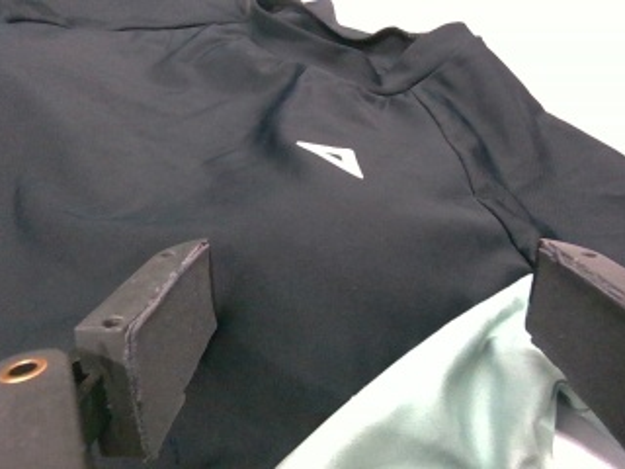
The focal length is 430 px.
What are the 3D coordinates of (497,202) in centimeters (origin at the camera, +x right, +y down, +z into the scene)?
(7.1, -1.2, 15.8)

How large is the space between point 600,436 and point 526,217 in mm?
78

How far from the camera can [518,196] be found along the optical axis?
16.5cm

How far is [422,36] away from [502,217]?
123 millimetres

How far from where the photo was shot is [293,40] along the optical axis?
0.225 metres

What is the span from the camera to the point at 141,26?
240 millimetres

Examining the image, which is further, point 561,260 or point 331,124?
point 331,124

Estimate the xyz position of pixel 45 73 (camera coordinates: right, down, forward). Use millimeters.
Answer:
(-112, -68, 183)

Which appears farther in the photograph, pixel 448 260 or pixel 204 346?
pixel 448 260

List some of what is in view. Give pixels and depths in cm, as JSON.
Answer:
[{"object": "small white triangle logo", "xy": [333, 159], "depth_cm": 14.5}, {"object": "pale green sleeve", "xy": [440, 401], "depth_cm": 9.8}]

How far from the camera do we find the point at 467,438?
9.8 centimetres

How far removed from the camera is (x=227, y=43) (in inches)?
8.94

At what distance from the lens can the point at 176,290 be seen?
7.7 cm

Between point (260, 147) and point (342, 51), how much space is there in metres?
0.091

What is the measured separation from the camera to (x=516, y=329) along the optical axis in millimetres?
105

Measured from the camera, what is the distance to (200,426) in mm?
100

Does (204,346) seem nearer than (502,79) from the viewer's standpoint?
Yes

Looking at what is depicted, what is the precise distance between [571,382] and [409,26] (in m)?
0.255
